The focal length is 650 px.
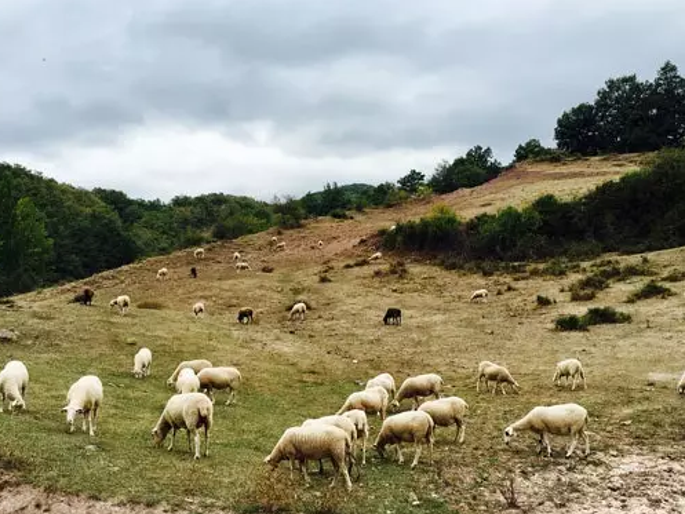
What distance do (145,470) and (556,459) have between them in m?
8.52

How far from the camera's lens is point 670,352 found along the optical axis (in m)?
24.2

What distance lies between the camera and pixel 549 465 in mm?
13665

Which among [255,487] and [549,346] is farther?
[549,346]

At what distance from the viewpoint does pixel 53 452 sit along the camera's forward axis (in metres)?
12.4

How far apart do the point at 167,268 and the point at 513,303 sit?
3149 cm

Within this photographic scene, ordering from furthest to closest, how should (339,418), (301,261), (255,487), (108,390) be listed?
1. (301,261)
2. (108,390)
3. (339,418)
4. (255,487)

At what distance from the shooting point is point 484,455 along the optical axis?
14.3 metres

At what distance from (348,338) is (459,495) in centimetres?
2033

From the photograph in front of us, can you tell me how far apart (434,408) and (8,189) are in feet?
234

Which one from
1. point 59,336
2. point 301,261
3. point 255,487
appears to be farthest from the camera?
point 301,261

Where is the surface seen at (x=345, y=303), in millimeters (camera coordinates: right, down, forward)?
(182, 2878, 39970)

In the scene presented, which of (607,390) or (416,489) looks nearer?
(416,489)

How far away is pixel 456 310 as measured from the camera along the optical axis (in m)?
37.2

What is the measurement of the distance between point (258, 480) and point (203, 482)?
39.5 inches

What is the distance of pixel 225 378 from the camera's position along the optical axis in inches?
780

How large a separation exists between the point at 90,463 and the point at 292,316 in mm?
24786

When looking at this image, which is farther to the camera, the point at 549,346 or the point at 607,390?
the point at 549,346

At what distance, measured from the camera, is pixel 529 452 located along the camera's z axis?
14540mm

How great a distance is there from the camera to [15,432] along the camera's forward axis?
13.4 meters

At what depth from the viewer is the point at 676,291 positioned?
110ft

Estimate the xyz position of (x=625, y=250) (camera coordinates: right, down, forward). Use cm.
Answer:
(2108, -51, 4791)

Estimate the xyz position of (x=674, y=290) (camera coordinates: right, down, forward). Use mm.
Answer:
(17550, 1747, 33765)
